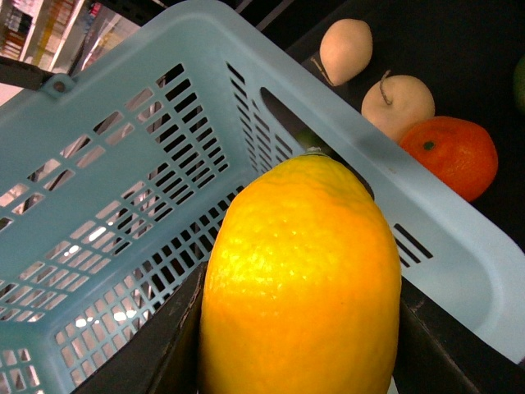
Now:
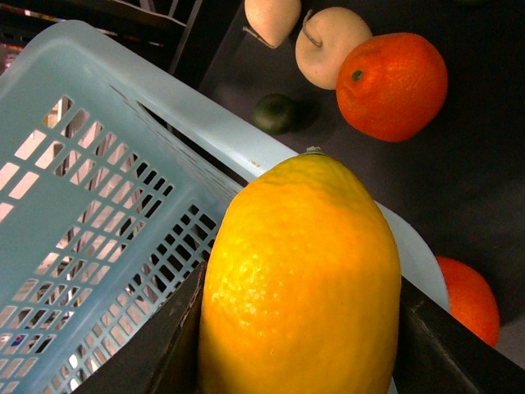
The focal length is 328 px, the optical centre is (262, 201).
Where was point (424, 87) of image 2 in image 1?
[480, 174]
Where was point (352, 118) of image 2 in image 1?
hidden
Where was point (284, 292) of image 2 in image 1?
moved
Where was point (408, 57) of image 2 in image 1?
[476, 146]
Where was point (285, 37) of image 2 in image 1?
[347, 80]
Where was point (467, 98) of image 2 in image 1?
[505, 191]
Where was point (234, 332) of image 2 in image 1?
moved
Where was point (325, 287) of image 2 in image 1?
moved
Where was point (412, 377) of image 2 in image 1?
on the gripper
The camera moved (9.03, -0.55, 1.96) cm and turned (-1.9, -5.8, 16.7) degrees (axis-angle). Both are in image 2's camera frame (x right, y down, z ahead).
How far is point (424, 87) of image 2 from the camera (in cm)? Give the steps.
Match in image 1: (480, 174)
Lens distortion: small
Without the rotation = (480, 174) rotated by (1.9, 5.8, -16.7) degrees = (512, 89)
Parallax in x = 512 - 424 = 88 px
Pixels from centre = 512 - 262 = 250 px
Depth = (focal length * move right - pixels from centre * move ahead) / parallax = (328 * 9.03 - 250 * 1.96) / 88 = (2961.84 - 490) / 88 = 2471.84 / 88 = 28.1 cm
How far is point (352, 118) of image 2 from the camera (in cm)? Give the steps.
Match in image 1: hidden, so can't triangulate
Depth ≈ 30.5 cm
